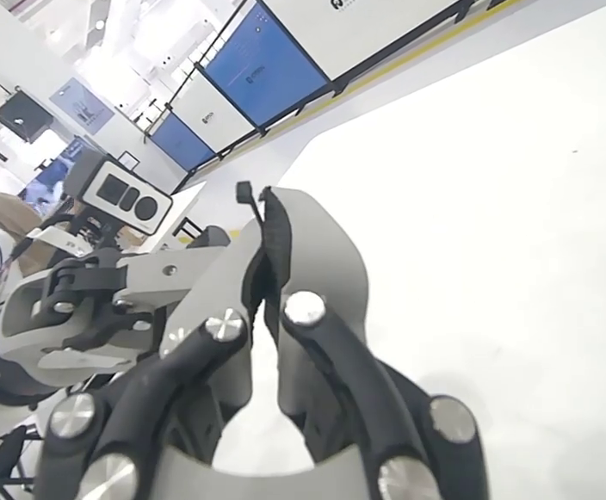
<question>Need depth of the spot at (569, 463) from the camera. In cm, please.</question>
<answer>About 20.1 cm.</answer>
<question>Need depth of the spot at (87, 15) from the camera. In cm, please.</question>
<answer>About 616.6 cm.</answer>
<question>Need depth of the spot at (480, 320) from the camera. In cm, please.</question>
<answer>About 28.3 cm.</answer>
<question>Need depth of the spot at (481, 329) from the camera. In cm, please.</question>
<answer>About 27.8 cm.</answer>
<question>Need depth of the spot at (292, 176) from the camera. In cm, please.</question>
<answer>About 74.4 cm.</answer>
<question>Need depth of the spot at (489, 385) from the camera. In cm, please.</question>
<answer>About 25.0 cm.</answer>
